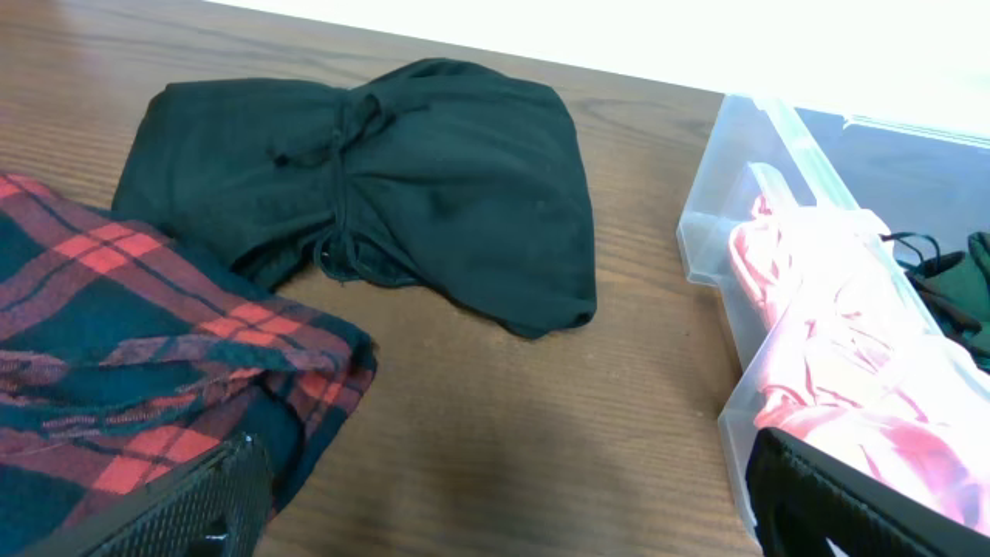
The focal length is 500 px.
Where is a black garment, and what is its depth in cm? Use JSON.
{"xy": [407, 175], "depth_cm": 28.3}
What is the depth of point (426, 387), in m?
0.256
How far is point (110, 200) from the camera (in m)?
0.318
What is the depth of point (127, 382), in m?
0.193
